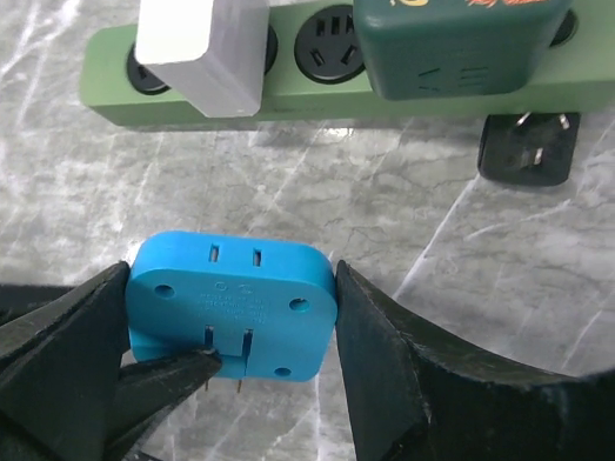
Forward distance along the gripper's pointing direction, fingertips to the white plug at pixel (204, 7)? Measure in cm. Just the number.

7.4

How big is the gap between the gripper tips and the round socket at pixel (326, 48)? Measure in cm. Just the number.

11.2

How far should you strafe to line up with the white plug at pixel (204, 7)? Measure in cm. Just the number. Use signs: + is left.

1.0

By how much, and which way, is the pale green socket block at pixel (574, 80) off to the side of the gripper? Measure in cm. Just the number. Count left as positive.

-12.3

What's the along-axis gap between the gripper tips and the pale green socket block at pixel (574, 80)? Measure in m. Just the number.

0.064

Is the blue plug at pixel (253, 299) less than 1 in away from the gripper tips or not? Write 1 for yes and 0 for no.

1

